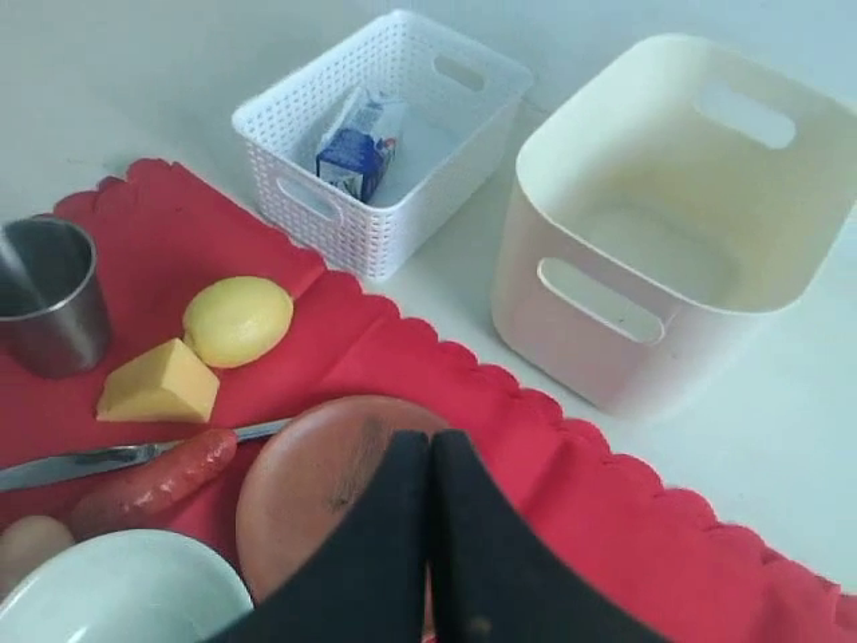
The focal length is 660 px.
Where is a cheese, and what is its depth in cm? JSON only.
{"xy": [165, 385], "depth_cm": 39.3}
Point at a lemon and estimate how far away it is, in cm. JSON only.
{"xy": [236, 320], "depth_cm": 42.0}
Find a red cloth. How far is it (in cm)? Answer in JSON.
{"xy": [698, 576], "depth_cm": 39.1}
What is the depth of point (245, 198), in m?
0.553
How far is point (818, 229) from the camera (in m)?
0.439
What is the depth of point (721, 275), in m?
0.547
